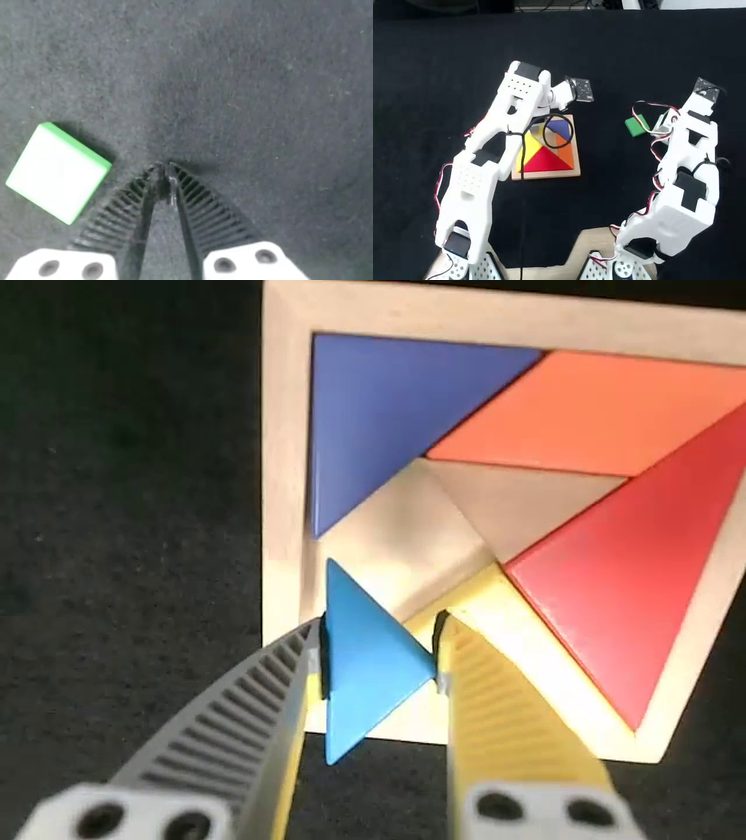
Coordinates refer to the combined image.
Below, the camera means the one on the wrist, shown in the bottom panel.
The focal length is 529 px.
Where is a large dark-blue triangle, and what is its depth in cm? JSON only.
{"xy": [385, 410], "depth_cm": 12.2}
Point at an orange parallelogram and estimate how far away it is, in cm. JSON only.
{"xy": [606, 410], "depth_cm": 12.0}
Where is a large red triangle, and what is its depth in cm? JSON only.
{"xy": [629, 594], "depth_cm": 13.8}
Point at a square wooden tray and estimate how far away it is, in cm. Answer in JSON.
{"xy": [287, 456], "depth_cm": 12.7}
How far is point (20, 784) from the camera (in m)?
0.19
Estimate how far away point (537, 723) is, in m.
0.09
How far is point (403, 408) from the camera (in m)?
0.12
